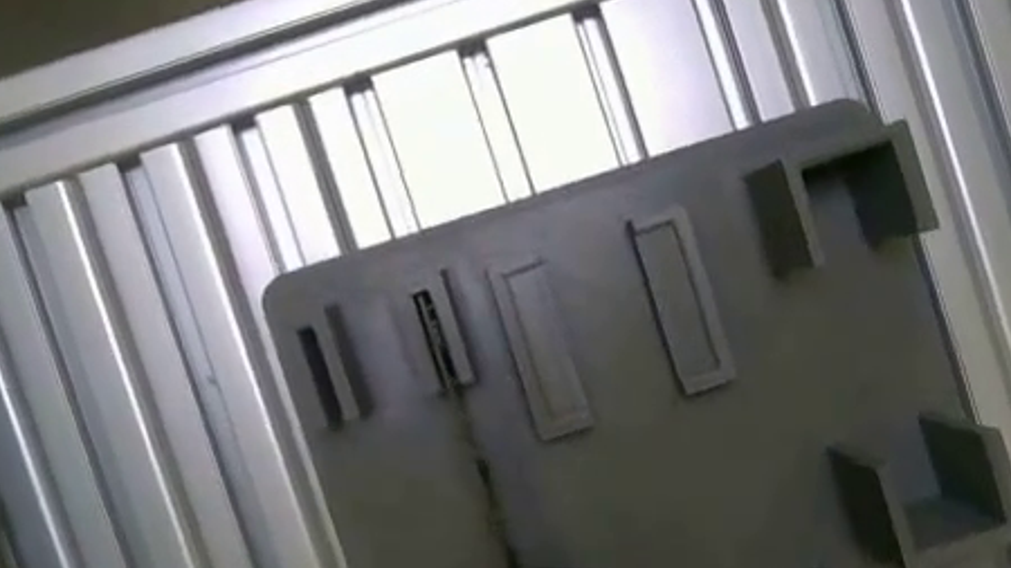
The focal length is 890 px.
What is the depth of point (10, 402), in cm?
29.2
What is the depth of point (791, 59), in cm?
29.5
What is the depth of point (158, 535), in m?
0.294
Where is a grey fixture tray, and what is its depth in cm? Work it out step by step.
Pixel: (695, 337)
Edges: (351, 565), (958, 383)
Apparent span = sqrt((958 - 351)**2 + (565 - 383)**2) = 634 px
Physical span ~ 20.8 cm
Depth = focal length * physical span / apparent span = 890 * 20.8 / 634 = 29.2 cm
